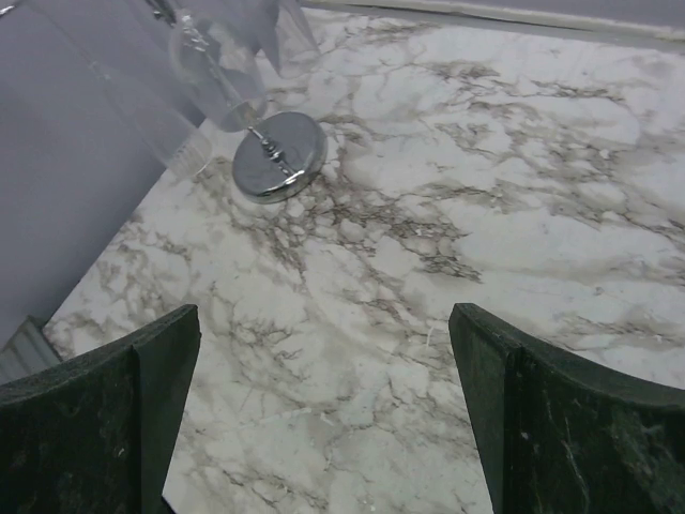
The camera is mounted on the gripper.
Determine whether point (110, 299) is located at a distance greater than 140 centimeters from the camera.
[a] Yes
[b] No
[b]
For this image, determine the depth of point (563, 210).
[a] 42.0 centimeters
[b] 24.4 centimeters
[a]
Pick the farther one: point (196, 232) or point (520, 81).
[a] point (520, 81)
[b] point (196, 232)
[b]
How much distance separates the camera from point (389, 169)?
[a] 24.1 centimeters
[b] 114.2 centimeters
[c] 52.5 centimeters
[c]
